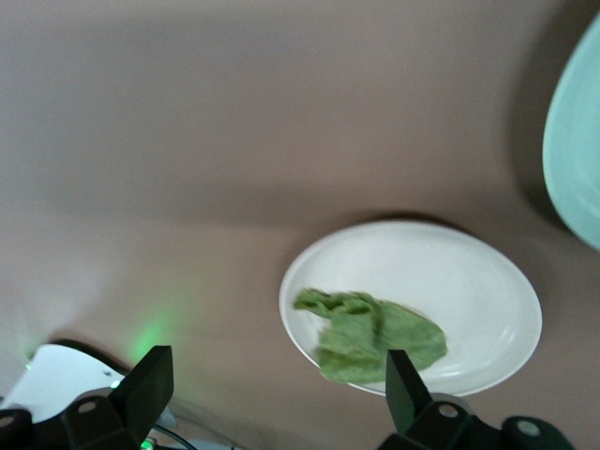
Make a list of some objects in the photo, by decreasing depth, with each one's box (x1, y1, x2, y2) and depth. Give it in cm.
- green lettuce leaf: [293, 289, 447, 383], 31.2 cm
- white oval plate: [279, 221, 542, 396], 28.5 cm
- light teal plate: [543, 16, 600, 250], 19.0 cm

